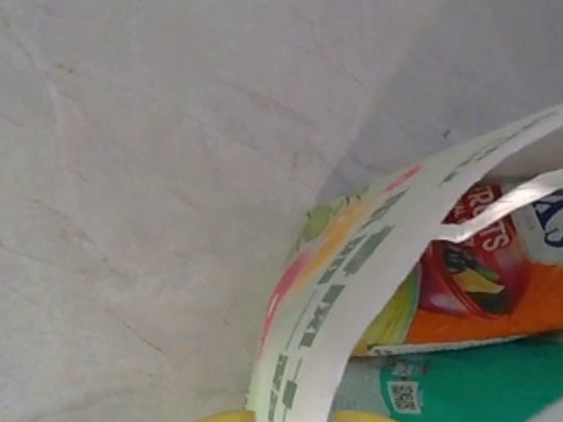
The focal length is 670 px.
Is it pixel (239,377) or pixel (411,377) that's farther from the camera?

pixel (239,377)

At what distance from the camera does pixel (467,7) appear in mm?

491

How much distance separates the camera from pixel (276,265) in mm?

403

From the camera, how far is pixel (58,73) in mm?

398

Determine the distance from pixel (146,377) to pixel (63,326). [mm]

53

